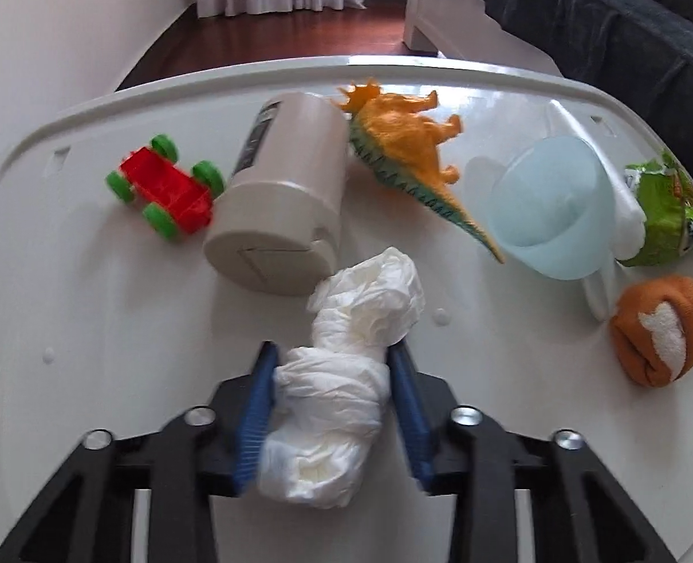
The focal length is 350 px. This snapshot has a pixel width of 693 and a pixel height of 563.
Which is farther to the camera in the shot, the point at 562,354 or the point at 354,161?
the point at 354,161

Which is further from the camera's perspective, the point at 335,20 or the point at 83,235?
the point at 335,20

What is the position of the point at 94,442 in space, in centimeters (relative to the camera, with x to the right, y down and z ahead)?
(-5.8, 3.8, 6.0)

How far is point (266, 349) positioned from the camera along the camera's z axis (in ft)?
0.359

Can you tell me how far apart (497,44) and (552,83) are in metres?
0.458

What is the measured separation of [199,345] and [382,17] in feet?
5.771

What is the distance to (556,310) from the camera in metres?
0.142

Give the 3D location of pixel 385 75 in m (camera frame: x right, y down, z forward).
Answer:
(0.031, -0.157, 0.236)

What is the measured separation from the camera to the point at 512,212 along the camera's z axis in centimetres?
15.7

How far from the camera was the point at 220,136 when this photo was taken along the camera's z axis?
19.0 centimetres

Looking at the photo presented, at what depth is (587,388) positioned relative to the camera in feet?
0.400

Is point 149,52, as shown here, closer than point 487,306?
No

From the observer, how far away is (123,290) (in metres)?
0.135

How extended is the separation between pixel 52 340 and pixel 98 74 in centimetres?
92.9

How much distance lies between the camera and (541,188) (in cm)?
14.7

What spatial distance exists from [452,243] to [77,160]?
0.244 m

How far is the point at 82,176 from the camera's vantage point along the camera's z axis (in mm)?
171

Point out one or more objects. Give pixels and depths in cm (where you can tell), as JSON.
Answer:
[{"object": "beige canister", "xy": [281, 193], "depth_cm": 11.4}, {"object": "crumpled white tissue", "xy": [344, 382], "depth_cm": 9.6}, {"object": "red toy car", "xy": [164, 187], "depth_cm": 14.8}, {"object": "orange dinosaur", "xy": [407, 147], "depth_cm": 14.3}, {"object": "white table", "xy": [46, 410]}, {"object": "pale blue cup", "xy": [550, 204]}]
